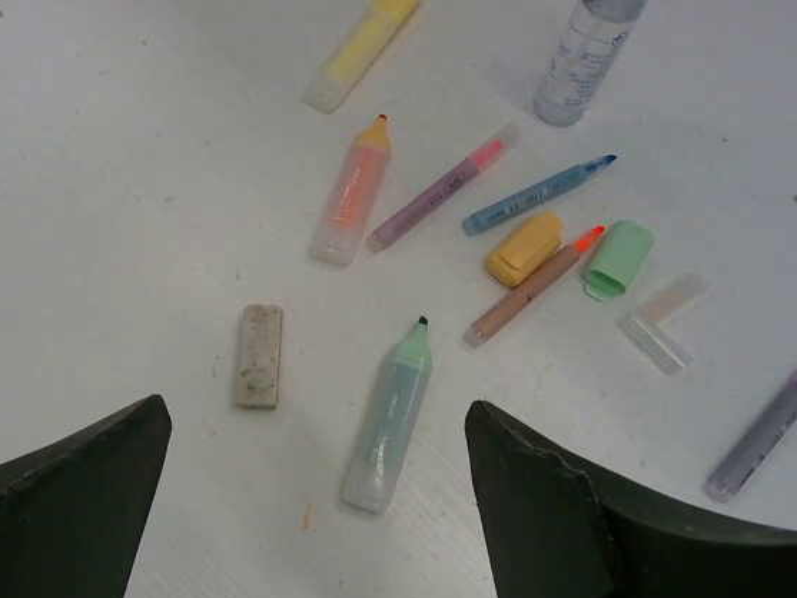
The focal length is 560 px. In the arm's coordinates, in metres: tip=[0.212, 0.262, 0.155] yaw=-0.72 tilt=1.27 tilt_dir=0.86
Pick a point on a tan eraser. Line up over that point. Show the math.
Tan eraser: pixel (261, 322)
Going straight down, the gripper lands at: (328, 488)
Gap right in the image ~ -0.036 m
Gap up in the image ~ 0.083 m
Image right, in the arm's axes = (cos(yaw), sin(yaw)) = (cos(-0.72), sin(-0.72)) = (0.752, -0.659)
Image up, in the arm's axes = (-sin(yaw), cos(yaw)) = (0.659, 0.752)
Move = gap right * image right + gap up * image up = -0.036 * (0.752, -0.659) + 0.083 * (0.659, 0.752) = (0.028, 0.086) m
New position = tip + move = (0.212, 0.262) + (0.028, 0.086) = (0.240, 0.348) m
Distance to move = sqrt(0.028**2 + 0.086**2) = 0.090 m
Lined up before the move (within 0.02 m)? 0.090 >= 0.02, so no
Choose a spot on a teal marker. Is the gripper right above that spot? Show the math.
Teal marker: pixel (375, 471)
Going straight down, the gripper lands at: (328, 488)
Gap right in the image ~ 0.023 m
Gap up in the image ~ 0.007 m
Image right, in the arm's axes = (cos(yaw), sin(yaw)) = (cos(-0.72), sin(-0.72)) = (0.752, -0.659)
Image up, in the arm's axes = (-sin(yaw), cos(yaw)) = (0.659, 0.752)
Move = gap right * image right + gap up * image up = 0.023 * (0.752, -0.659) + 0.007 * (0.659, 0.752) = (0.022, -0.010) m
New position = tip + move = (0.212, 0.262) + (0.022, -0.010) = (0.234, 0.252) m
Distance to move = sqrt(0.022**2 + (-0.010)**2) = 0.024 m
Lined up (within 0.02 m)? 0.024 >= 0.02, so no
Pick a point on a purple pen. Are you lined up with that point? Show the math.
Purple pen: pixel (505, 139)
Going straight down, the gripper lands at: (328, 488)
Gap right in the image ~ 0.105 m
Gap up in the image ~ 0.209 m
Image right, in the arm's axes = (cos(yaw), sin(yaw)) = (cos(-0.72), sin(-0.72)) = (0.752, -0.659)
Image up, in the arm's axes = (-sin(yaw), cos(yaw)) = (0.659, 0.752)
Move = gap right * image right + gap up * image up = 0.105 * (0.752, -0.659) + 0.209 * (0.659, 0.752) = (0.217, 0.088) m
New position = tip + move = (0.212, 0.262) + (0.217, 0.088) = (0.429, 0.350) m
Distance to move = sqrt(0.217**2 + 0.088**2) = 0.234 m
Lined up (within 0.02 m)? 0.234 >= 0.02, so no
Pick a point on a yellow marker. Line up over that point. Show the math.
Yellow marker: pixel (534, 239)
Going straight down, the gripper lands at: (328, 488)
Gap right in the image ~ 0.110 m
Gap up in the image ~ 0.131 m
Image right, in the arm's axes = (cos(yaw), sin(yaw)) = (cos(-0.72), sin(-0.72)) = (0.752, -0.659)
Image up, in the arm's axes = (-sin(yaw), cos(yaw)) = (0.659, 0.752)
Move = gap right * image right + gap up * image up = 0.110 * (0.752, -0.659) + 0.131 * (0.659, 0.752) = (0.169, 0.026) m
New position = tip + move = (0.212, 0.262) + (0.169, 0.026) = (0.381, 0.288) m
Distance to move = sqrt(0.169**2 + 0.026**2) = 0.171 m
Lined up before the move (within 0.02 m)? 0.171 >= 0.02, so no
